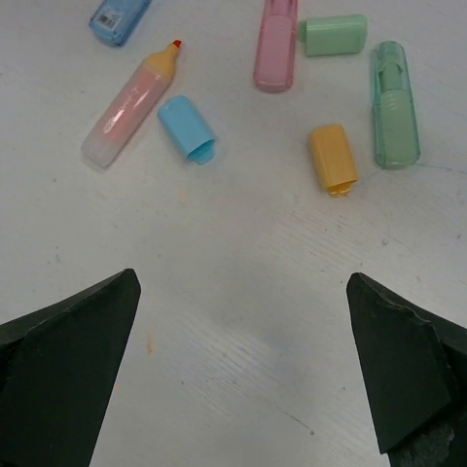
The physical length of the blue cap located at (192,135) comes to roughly 0.05 metres.
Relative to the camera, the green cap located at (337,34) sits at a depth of 0.25 metres.
